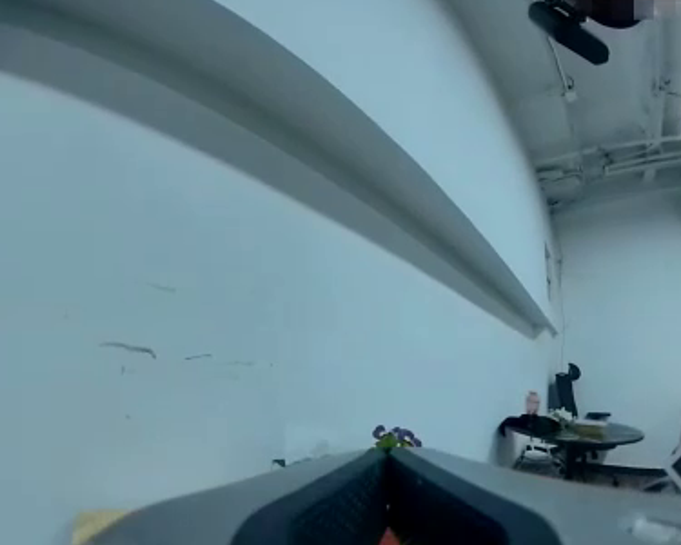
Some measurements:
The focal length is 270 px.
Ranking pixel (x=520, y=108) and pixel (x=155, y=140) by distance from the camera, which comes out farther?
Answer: Pixel (x=520, y=108)
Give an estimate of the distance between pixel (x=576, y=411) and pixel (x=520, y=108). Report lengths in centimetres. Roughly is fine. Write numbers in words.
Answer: Two hundred ninety-five centimetres
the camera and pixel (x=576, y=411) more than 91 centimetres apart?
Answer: Yes
